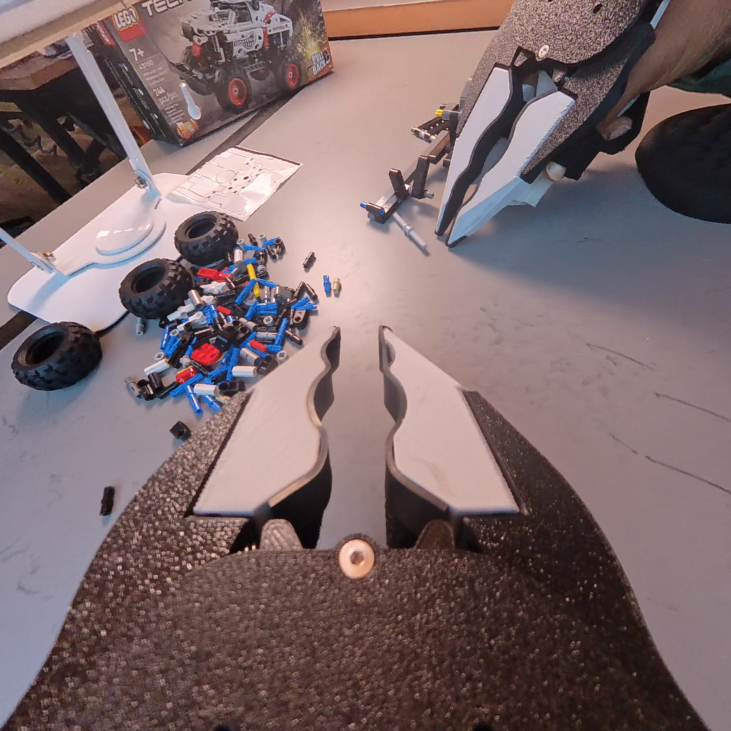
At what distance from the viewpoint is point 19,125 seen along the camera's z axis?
2.005 meters

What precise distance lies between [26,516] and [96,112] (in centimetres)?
233.0

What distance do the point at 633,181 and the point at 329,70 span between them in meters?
0.466

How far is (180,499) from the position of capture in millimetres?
65

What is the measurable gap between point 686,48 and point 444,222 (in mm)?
148

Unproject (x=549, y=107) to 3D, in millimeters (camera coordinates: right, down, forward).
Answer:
(106, -148, 176)

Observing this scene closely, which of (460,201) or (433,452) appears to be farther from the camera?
(460,201)

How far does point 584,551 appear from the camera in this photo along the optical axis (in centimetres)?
5.7

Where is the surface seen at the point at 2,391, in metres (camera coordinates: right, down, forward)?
(-0.296, 0.021, 0.250)

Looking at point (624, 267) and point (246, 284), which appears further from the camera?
point (246, 284)

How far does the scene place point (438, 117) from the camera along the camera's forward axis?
339 millimetres

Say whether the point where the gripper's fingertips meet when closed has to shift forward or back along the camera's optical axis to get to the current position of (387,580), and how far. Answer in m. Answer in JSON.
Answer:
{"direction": "back", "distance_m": 0.103}

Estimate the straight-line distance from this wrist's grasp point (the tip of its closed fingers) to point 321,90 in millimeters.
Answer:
493

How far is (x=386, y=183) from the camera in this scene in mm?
306

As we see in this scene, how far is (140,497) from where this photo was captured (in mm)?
70

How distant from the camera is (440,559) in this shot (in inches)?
2.06

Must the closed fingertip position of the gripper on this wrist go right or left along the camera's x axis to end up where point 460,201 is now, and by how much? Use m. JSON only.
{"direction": "right", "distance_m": 0.074}

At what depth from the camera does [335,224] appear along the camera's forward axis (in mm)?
287

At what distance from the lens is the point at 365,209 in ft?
0.890

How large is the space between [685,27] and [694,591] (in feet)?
0.894

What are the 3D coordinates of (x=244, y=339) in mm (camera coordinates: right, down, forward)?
(-90, -19, 227)

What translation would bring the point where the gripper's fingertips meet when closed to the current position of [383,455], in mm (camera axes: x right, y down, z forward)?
(10, 65, 21)

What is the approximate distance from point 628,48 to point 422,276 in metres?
0.148

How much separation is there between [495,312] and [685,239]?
14.1 cm

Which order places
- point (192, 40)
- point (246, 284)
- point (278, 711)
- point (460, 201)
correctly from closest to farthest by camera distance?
1. point (278, 711)
2. point (460, 201)
3. point (246, 284)
4. point (192, 40)

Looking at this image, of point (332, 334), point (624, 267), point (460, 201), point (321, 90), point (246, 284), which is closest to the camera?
point (332, 334)
